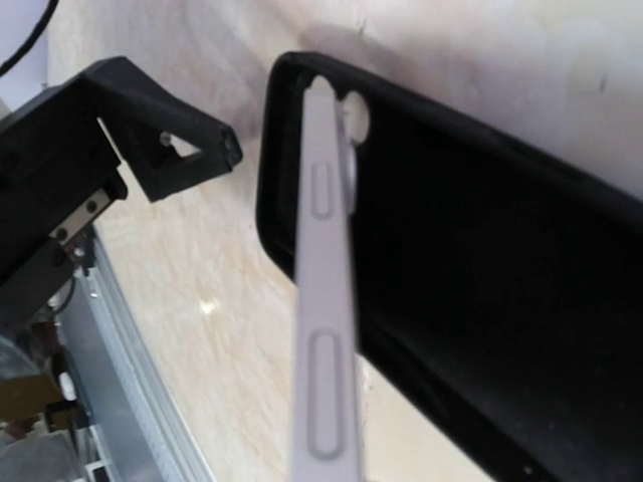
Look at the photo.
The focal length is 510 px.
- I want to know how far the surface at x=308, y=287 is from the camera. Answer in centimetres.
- Maybe 6.9 centimetres.
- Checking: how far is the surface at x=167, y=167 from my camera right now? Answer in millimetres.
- Close to 216 millimetres.
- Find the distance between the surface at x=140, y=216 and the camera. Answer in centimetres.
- Its depth is about 34.9 centimetres.
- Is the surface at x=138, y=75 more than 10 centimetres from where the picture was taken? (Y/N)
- Y
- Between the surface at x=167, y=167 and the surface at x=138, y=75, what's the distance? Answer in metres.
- Around 0.041 metres, point to point.
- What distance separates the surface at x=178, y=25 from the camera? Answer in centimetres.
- Somewhere near 24.7 centimetres.
